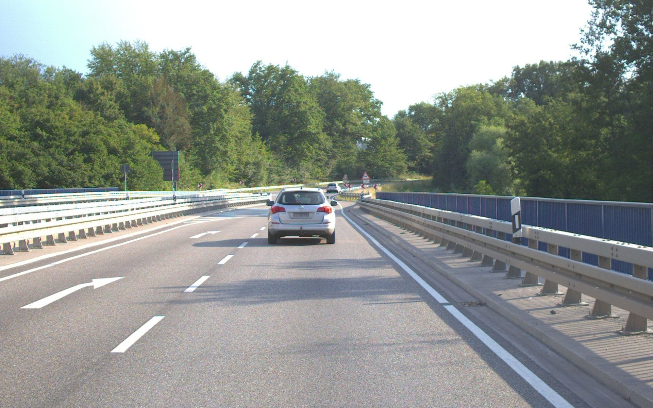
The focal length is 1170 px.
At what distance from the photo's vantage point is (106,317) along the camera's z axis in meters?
12.9

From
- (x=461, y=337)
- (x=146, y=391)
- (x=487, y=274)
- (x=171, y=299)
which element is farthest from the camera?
(x=487, y=274)

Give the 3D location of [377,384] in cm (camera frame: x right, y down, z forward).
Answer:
(40, 139, 884)

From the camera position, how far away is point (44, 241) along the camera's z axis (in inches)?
1024

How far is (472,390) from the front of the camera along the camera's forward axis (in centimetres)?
862

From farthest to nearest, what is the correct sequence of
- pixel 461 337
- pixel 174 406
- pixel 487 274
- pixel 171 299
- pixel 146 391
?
pixel 487 274 → pixel 171 299 → pixel 461 337 → pixel 146 391 → pixel 174 406

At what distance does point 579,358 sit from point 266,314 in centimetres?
433

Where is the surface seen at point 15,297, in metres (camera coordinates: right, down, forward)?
(-3.97, 1.25, 14.97)

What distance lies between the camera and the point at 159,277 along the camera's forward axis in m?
17.7

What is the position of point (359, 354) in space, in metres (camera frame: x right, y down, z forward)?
(0.32, 1.37, 10.45)

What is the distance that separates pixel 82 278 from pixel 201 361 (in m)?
8.44

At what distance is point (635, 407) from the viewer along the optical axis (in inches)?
315

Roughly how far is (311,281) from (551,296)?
14.3 feet

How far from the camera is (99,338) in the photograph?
37.0 feet

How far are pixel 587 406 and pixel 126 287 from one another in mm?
9588

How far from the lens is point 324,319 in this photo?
1292 centimetres

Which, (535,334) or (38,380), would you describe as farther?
(535,334)

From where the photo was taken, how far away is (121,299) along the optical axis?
14.9 m

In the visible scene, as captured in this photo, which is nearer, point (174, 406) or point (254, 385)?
point (174, 406)

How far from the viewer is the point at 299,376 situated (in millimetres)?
9238

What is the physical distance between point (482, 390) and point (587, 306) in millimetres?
4844

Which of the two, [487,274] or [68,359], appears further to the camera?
[487,274]

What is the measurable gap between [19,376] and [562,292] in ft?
25.3
